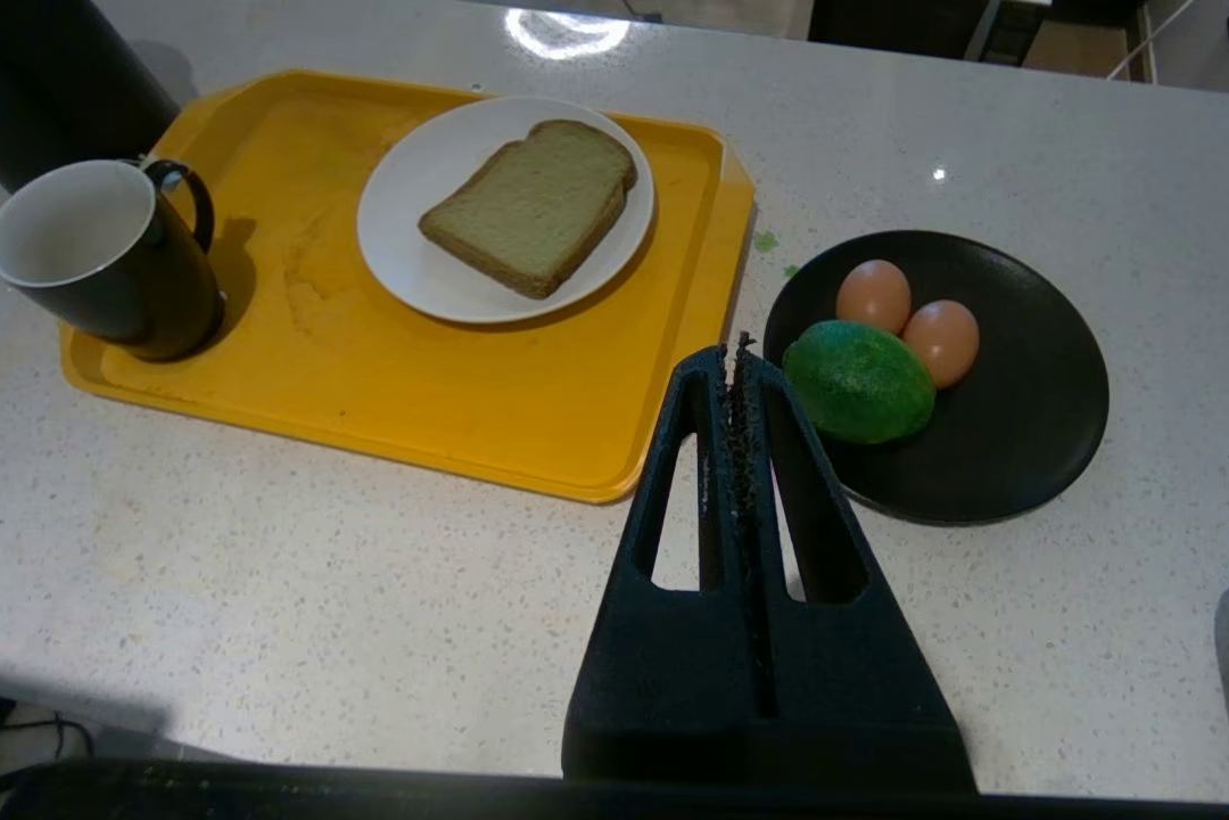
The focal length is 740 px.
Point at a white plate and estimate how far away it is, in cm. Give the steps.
Pixel: (432, 161)
Endpoints: (358, 238), (650, 180)
Size in pixels = √((650 - 358)² + (238 - 180)²) = 298 px
Physical size ≈ 20.3 cm
Distance = focal length · physical size / size in pixels = 740 · 20.3 / 298 = 50.4 cm
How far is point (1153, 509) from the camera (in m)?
0.416
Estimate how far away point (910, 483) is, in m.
0.410
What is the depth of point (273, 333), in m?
0.476
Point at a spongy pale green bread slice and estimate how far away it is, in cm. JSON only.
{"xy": [524, 220], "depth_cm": 48.7}
